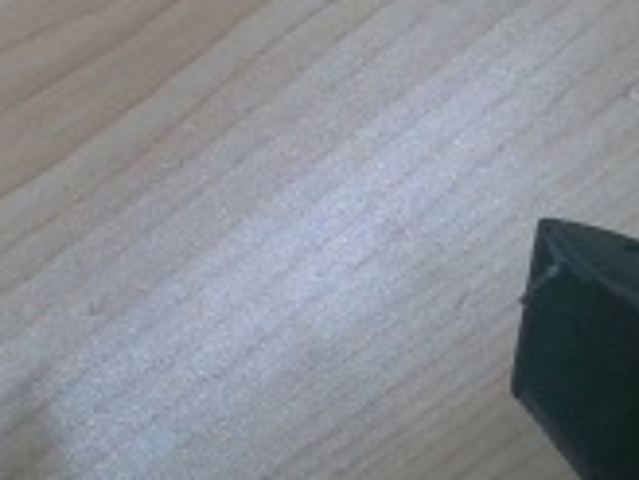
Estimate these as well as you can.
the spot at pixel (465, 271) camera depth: 14 cm
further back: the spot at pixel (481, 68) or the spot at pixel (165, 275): the spot at pixel (481, 68)
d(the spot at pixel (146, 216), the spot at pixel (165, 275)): 1 cm
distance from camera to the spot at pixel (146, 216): 13 cm
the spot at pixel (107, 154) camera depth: 14 cm
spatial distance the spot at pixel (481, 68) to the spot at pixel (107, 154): 7 cm
